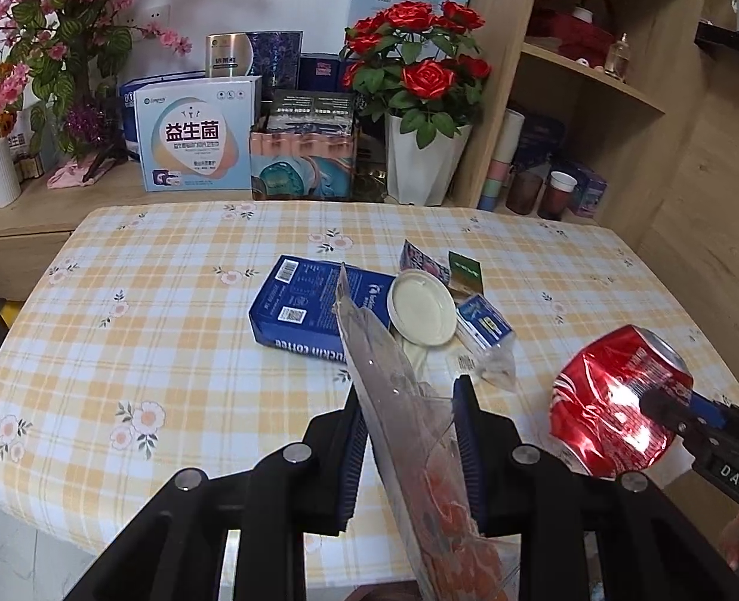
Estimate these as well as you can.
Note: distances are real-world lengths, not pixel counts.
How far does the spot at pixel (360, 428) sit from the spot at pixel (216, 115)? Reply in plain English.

71.5 centimeters or so.

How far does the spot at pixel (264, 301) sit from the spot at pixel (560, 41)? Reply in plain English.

67.2 centimeters or so.

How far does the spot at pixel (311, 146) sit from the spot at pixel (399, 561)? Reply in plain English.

62.0 centimeters or so.

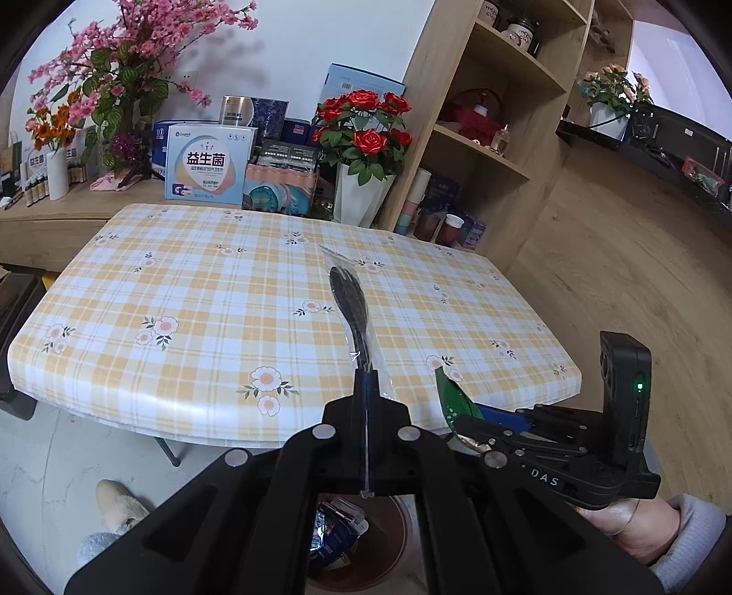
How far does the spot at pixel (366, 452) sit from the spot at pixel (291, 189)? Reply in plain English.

73.7 centimeters or so.

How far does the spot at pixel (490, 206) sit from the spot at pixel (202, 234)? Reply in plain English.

97.9 centimeters or so.

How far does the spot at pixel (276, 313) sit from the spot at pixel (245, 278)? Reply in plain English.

10.2 centimeters or so.

